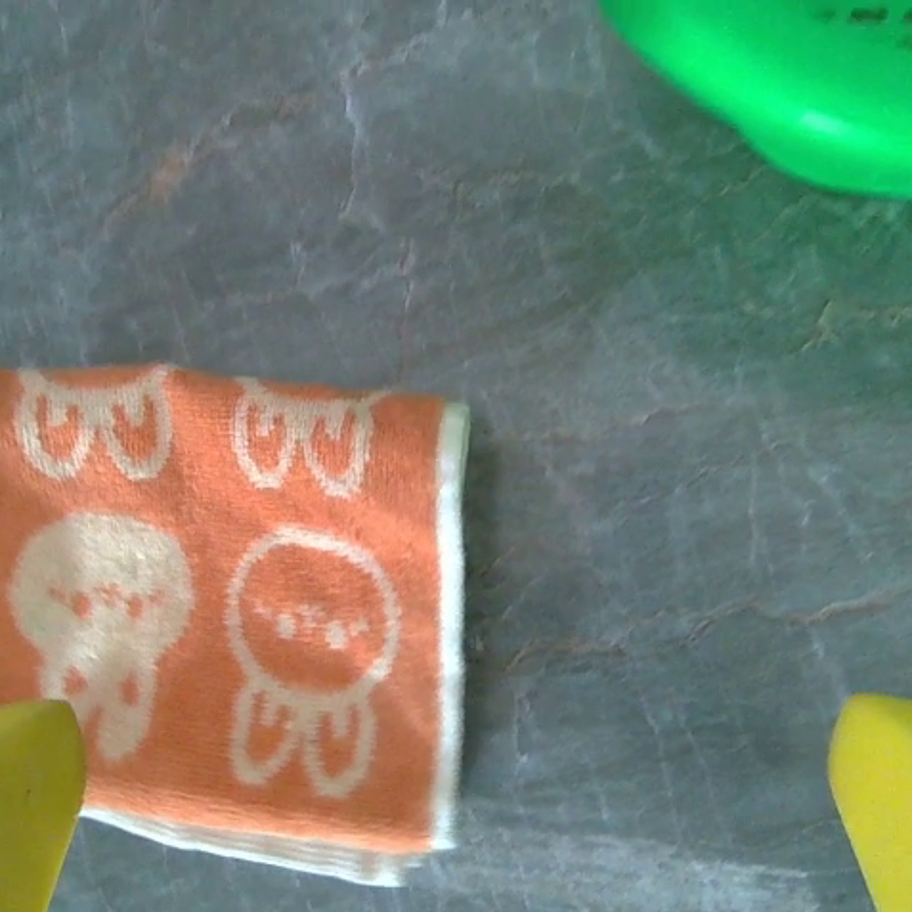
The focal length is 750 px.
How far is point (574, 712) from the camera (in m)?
0.190
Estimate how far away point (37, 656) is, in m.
0.205
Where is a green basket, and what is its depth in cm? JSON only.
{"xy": [911, 100], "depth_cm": 9.3}
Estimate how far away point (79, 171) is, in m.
0.237
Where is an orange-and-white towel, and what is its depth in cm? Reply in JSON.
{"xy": [213, 563], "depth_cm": 19.9}
